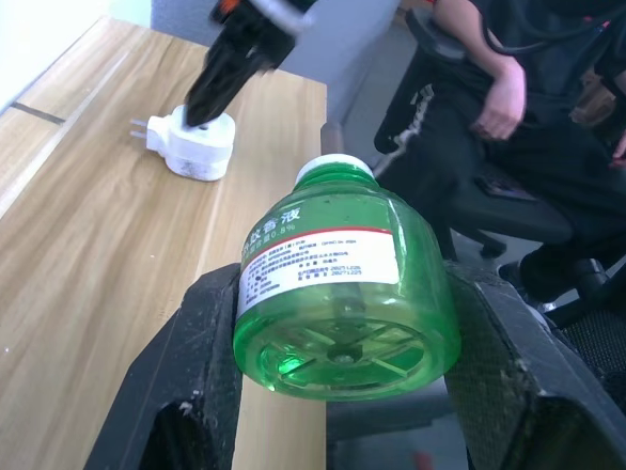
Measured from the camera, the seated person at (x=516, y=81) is 88.2 cm away.
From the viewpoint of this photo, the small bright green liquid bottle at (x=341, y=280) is 6.7 cm away.
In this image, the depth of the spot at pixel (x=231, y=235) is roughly 33.3 cm.
